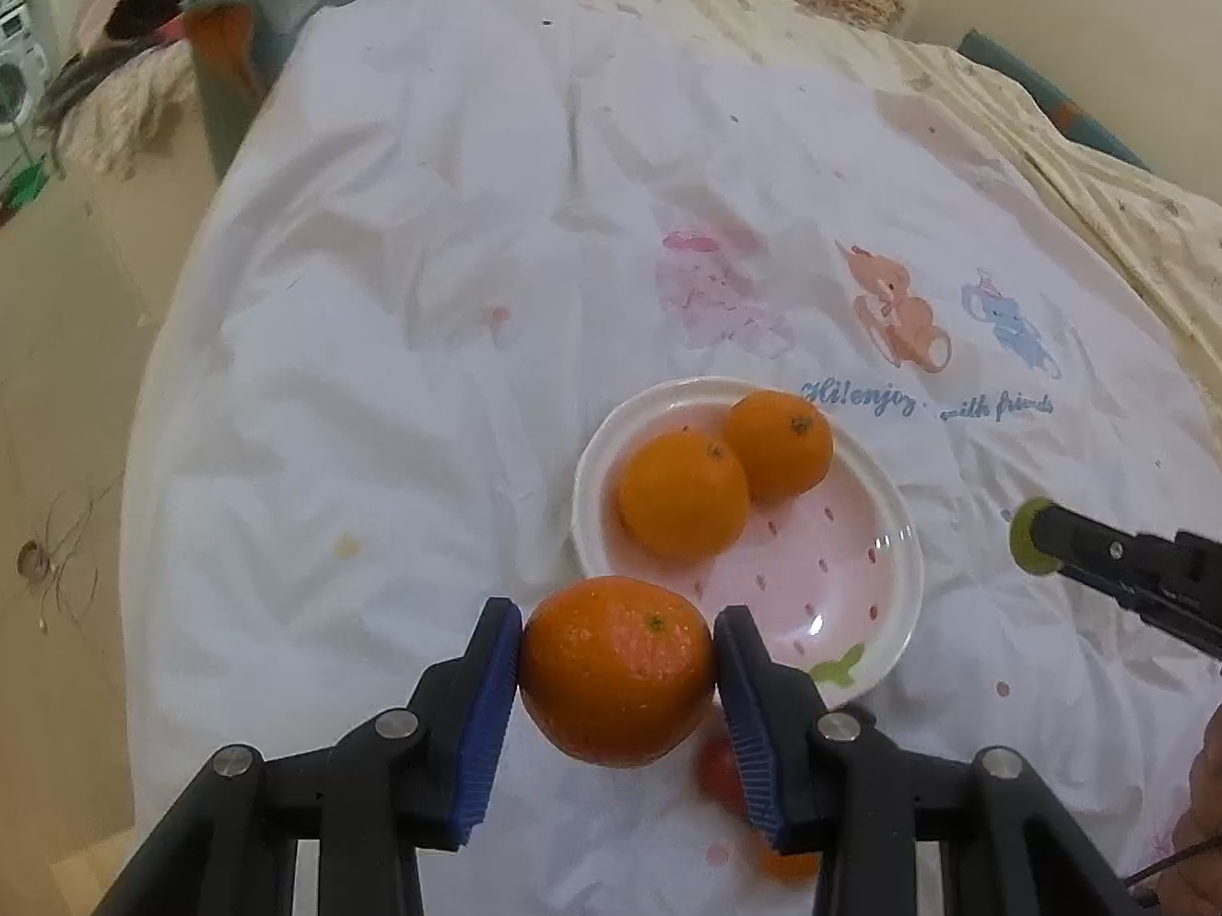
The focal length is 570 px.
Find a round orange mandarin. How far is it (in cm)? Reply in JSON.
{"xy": [616, 670], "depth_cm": 9.7}
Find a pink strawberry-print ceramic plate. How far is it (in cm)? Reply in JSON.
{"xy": [874, 565], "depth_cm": 30.0}
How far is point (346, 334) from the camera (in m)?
0.29
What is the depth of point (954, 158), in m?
0.63
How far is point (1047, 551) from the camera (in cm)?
16.7
